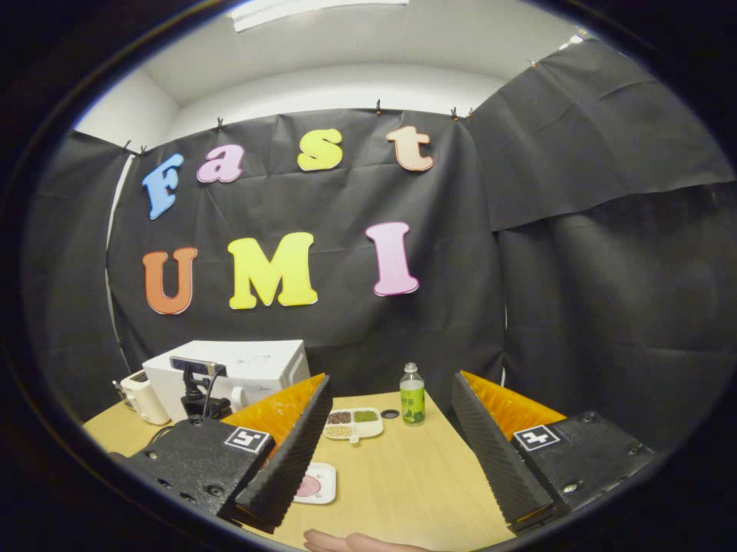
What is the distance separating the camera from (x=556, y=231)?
1.939 feet

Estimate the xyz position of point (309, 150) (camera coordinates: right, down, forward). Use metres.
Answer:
(-0.254, -0.600, 0.890)

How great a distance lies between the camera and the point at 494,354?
88.6 cm

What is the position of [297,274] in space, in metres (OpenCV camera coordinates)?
(-0.257, -0.008, 0.859)

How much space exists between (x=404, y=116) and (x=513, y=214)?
2.446 ft

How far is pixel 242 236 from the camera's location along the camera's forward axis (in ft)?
2.78

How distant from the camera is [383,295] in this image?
33.90 inches

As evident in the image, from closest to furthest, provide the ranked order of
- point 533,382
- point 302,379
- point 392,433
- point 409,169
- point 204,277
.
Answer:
1. point 392,433
2. point 302,379
3. point 533,382
4. point 204,277
5. point 409,169

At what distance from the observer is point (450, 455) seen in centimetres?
37.4

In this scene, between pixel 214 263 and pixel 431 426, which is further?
pixel 214 263

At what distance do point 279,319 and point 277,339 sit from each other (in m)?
0.08

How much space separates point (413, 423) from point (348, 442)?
0.18m

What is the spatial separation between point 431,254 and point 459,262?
11.8cm

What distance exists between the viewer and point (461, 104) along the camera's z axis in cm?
102.2

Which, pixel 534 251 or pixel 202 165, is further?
pixel 202 165

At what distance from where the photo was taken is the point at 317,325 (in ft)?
2.74

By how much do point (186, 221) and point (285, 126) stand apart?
0.64 metres

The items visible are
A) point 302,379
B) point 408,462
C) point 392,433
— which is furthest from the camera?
point 302,379

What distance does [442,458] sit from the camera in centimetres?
36.5

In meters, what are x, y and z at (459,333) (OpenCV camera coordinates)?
(0.355, 0.254, 0.889)

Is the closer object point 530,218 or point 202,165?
point 530,218

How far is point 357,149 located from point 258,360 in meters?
0.96

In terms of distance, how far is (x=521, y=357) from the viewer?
76.1 centimetres
